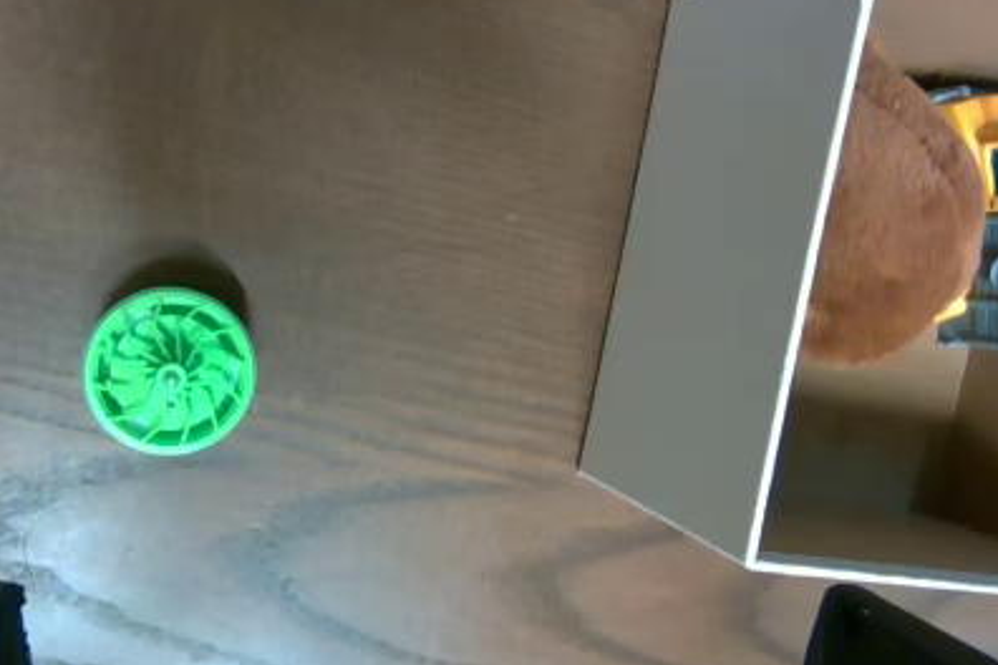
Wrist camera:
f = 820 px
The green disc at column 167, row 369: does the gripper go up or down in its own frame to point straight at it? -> down
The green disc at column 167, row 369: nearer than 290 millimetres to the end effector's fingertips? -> yes
